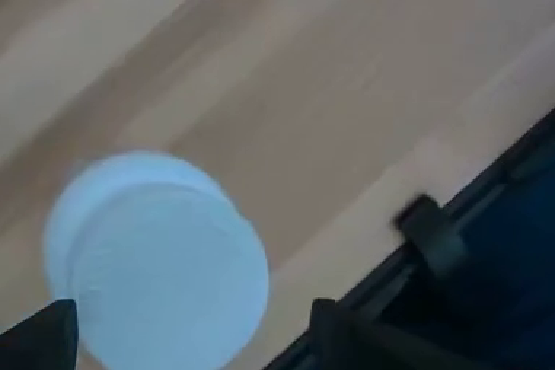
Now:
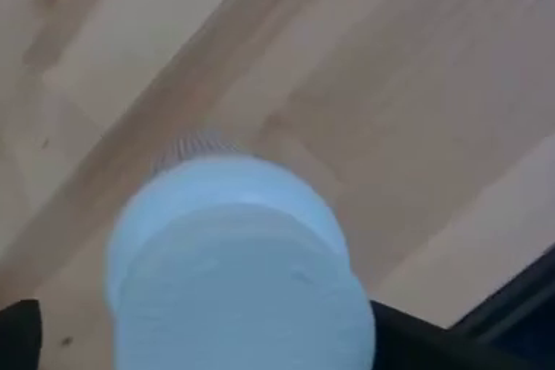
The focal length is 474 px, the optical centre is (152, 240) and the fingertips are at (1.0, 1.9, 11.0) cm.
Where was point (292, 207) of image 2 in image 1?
[209, 191]
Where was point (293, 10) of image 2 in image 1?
[203, 52]
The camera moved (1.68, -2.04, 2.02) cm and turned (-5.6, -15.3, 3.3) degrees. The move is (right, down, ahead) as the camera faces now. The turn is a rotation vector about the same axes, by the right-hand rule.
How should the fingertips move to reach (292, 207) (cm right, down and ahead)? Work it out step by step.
In image 1: (209, 191)
Lens distortion: small
Without the rotation = (209, 191) rotated by (5.6, 15.3, -3.3) degrees = (342, 131)
Disparity in y = 131 - 207 = -76 px
Pixels from centre = 131 - 240 = -109 px
Depth = (focal length * move down - pixels from centre * move ahead) / disparity = (474 * (-2.04) - (-109) * 2.02) / (-76) = (-966.96 - (-220.18)) / (-76) = -746.78 / (-76) = 9.8 cm
Right of the camera = (x - centre x) * depth / focal length = (292 - 152) * 9.8 / 474 = 2.9 cm
Down from the camera = (y - centre y) * depth / focal length = (207 - 240) * 9.8 / 474 = -0.7 cm
Offset = (right, down, depth) - fingertips = (2.9, -0.7, 9.8) - (1.0, 1.9, 11.0) = (1.9, -2.6, -1.2) cm
Between the fingers? no
